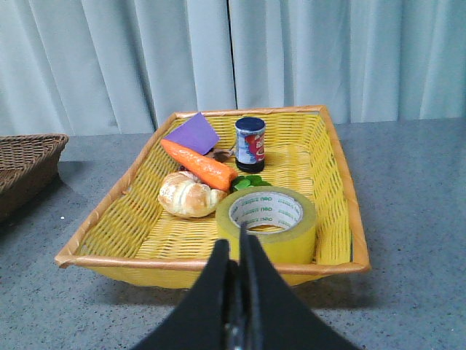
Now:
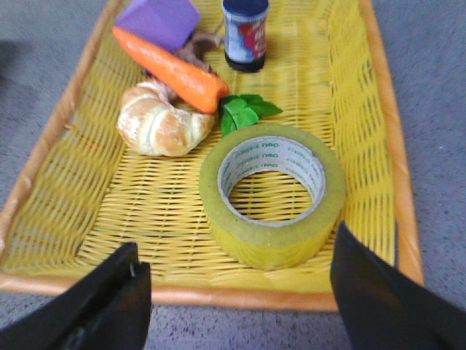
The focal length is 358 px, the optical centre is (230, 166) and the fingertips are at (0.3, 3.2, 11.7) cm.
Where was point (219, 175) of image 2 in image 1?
[230, 210]
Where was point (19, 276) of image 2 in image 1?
[89, 257]
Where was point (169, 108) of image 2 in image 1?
[196, 183]
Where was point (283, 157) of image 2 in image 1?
[276, 210]
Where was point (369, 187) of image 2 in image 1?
[335, 222]
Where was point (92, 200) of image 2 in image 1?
[135, 240]
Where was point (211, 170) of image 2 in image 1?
[224, 208]
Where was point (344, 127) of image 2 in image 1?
[320, 198]
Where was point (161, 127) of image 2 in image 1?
[190, 191]
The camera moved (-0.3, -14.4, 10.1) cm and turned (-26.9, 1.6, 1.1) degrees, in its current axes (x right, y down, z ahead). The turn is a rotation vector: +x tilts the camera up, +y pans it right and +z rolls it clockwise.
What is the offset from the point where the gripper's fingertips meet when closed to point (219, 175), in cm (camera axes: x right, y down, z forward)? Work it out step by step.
Match in image 1: (230, 210)
Lens distortion: small
Without the rotation = (230, 210) rotated by (26.9, -1.6, -1.1) degrees = (219, 37)
Disparity in y = 37 - 175 = -138 px
Pixels from centre = 37 - 166 = -129 px
Depth = (focal length * move down - pixels from centre * move ahead) / disparity = (358 * (-14.4) - (-129) * 10.1) / (-138) = (-5155.2 - (-1302.9)) / (-138) = -3852.3 / (-138) = 27.9 cm
Right of the camera = (x - centre x) * depth / focal length = (219 - 230) * 27.9 / 358 = -0.9 cm
Down from the camera = (y - centre y) * depth / focal length = (175 - 166) * 27.9 / 358 = 0.7 cm
Offset = (right, down, depth) - fingertips = (-0.9, 0.7, 27.9) - (0.3, 3.2, 11.7) = (-1.2, -2.5, 16.2) cm
Between the fingers? no
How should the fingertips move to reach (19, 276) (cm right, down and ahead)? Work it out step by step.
Match in image 1: (89, 257)
Lens distortion: small
Without the rotation = (89, 257) rotated by (26.9, -1.6, -1.1) degrees = (79, 89)
Disparity in y = 89 - 276 = -187 px
Pixels from centre = 89 - 166 = -77 px
Depth = (focal length * move down - pixels from centre * move ahead) / disparity = (358 * (-14.4) - (-77) * 10.1) / (-187) = (-5155.2 - (-777.7)) / (-187) = -4377.5 / (-187) = 23.4 cm
Right of the camera = (x - centre x) * depth / focal length = (19 - 230) * 23.4 / 358 = -13.8 cm
Down from the camera = (y - centre y) * depth / focal length = (276 - 166) * 23.4 / 358 = 7.2 cm
Offset = (right, down, depth) - fingertips = (-13.8, 7.2, 23.4) - (0.3, 3.2, 11.7) = (-14.1, 4.0, 11.7) cm
Between the fingers? no
